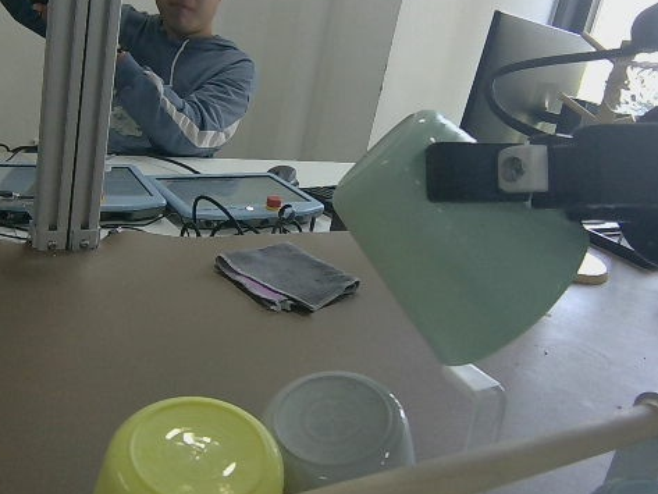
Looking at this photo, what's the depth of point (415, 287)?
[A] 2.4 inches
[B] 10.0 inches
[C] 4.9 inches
[B]
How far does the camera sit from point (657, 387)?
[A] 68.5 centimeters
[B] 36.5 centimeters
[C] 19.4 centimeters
[A]
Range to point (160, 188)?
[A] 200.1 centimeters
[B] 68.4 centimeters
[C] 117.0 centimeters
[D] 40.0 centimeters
[C]
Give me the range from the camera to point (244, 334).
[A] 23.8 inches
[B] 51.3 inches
[A]
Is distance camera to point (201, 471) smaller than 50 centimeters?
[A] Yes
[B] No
[A]
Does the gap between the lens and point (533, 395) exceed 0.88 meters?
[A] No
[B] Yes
[A]
